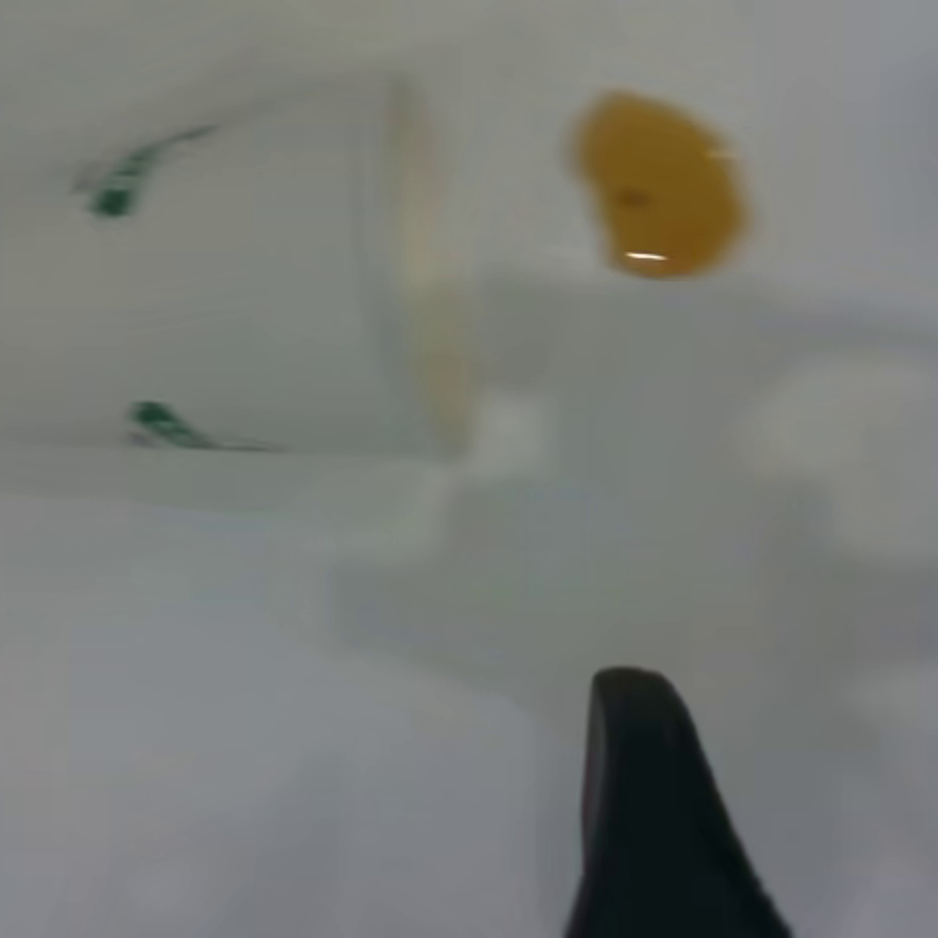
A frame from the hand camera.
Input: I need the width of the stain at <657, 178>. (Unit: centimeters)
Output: 3.8 cm
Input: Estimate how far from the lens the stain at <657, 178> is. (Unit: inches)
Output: 12.7 in
